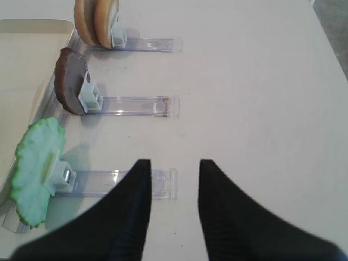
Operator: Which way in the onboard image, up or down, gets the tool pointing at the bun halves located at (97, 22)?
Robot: up
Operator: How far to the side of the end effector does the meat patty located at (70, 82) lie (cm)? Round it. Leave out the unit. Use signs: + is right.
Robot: -13
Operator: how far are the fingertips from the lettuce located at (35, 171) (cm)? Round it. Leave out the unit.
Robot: 20
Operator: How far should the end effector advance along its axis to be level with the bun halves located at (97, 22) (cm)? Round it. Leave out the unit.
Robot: 35
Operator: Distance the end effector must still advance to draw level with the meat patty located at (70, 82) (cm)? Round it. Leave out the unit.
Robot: 23
